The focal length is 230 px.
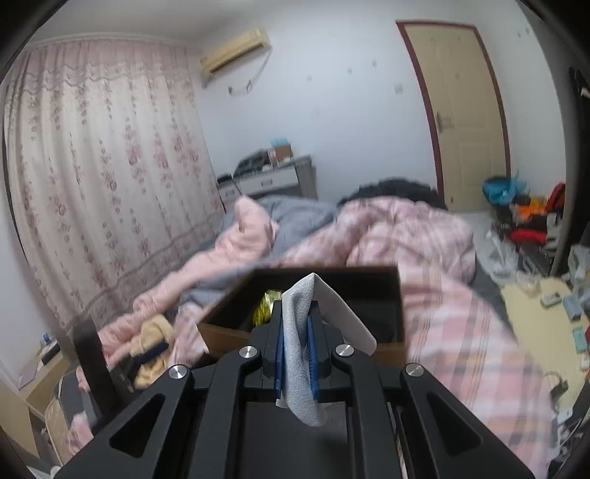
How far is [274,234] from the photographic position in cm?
78.4

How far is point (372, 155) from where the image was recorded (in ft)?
6.27

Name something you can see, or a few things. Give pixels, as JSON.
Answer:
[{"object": "grey sock", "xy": [301, 354]}]

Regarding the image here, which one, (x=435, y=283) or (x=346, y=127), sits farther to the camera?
(x=346, y=127)

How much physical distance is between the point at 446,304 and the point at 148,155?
6.270ft

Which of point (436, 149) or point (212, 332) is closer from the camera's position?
point (212, 332)

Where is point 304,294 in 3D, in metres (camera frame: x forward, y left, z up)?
(0.110, -0.005, -0.022)

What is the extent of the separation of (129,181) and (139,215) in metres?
0.27

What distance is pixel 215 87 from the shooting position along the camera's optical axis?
1930 mm

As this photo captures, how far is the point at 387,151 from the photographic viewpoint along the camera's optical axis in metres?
1.85

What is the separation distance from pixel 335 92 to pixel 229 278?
6.502ft

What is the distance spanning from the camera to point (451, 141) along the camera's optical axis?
5.098ft

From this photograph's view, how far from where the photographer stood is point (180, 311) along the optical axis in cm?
51.6

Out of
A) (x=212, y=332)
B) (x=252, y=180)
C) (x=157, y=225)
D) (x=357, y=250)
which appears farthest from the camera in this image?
(x=252, y=180)

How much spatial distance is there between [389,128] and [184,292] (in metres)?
2.07

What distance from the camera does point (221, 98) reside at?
1.99m

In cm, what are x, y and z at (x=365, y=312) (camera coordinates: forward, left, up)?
(38.9, -12.9, -11.3)

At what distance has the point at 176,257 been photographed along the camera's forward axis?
1659mm
